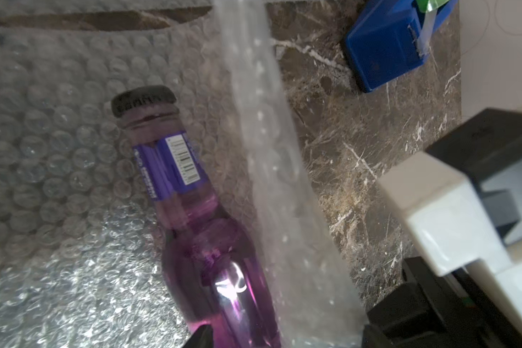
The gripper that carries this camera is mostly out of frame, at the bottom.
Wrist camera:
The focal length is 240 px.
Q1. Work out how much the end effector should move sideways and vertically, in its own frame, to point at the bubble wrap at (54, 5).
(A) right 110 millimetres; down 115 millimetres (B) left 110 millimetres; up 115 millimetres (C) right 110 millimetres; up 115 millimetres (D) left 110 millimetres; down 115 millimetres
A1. B

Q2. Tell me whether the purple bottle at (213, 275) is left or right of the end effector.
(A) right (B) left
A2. B

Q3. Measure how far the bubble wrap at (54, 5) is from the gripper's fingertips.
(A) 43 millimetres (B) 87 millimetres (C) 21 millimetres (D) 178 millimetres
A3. D

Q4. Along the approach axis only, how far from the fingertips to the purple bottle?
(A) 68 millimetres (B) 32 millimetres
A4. B

